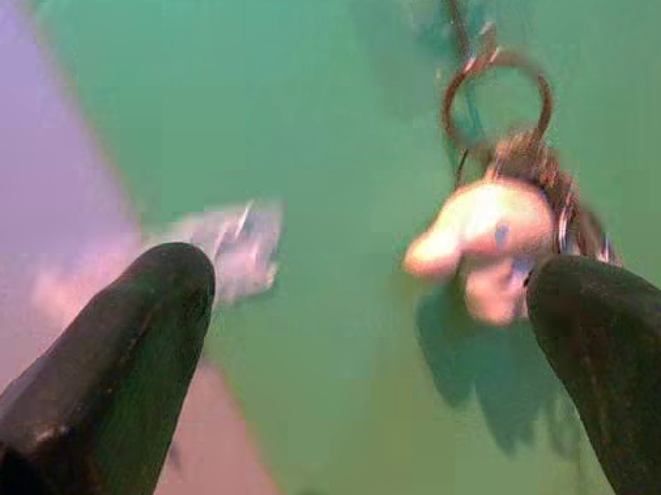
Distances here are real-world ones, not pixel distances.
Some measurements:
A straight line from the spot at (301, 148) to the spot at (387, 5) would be 4 cm long.
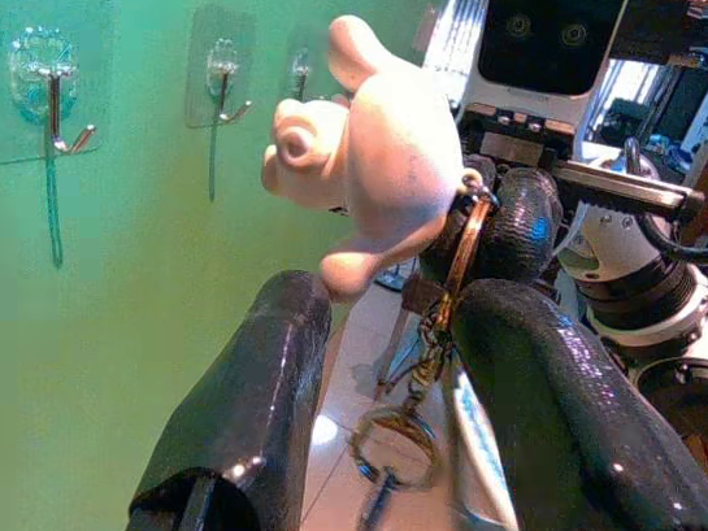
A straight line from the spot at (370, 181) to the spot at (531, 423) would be 5 cm long.
